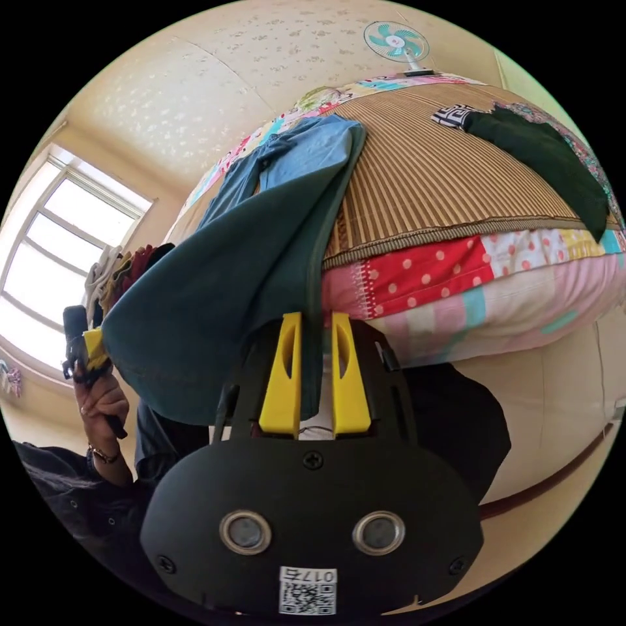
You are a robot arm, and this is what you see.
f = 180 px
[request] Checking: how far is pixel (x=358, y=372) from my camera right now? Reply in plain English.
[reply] Seen from the camera, pixel (x=358, y=372) lies at a depth of 3in.
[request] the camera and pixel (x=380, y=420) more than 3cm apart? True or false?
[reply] true
